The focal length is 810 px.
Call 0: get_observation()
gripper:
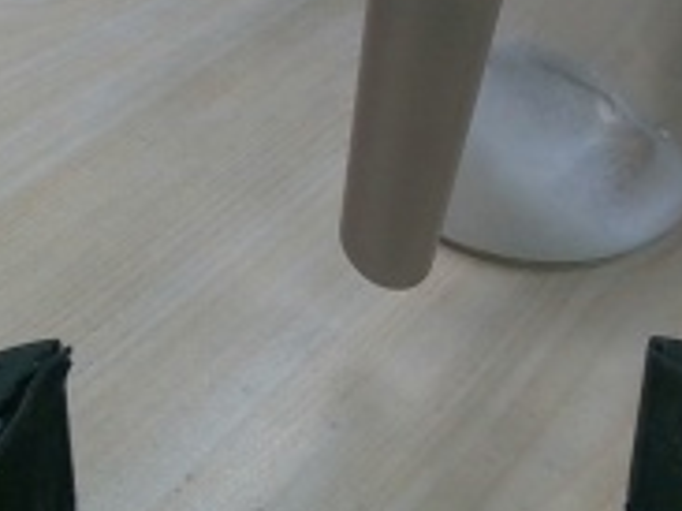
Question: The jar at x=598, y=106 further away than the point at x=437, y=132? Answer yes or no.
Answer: yes

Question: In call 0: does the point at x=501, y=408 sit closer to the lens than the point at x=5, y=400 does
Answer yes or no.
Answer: no

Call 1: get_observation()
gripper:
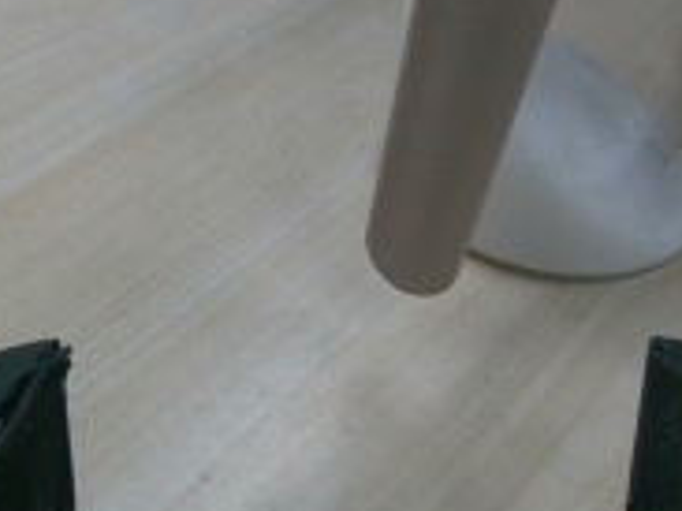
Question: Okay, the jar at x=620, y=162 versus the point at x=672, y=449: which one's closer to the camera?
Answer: point at x=672, y=449

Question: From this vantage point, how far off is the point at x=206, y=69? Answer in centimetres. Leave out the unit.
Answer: 21.6

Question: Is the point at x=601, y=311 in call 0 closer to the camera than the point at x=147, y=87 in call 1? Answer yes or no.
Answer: yes

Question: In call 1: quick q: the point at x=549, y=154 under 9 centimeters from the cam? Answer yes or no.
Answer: no

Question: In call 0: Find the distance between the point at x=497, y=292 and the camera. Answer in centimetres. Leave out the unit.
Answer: 17.4

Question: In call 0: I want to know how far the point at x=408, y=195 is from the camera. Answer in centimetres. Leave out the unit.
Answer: 12.7

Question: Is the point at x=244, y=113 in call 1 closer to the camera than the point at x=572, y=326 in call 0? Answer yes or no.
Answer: no

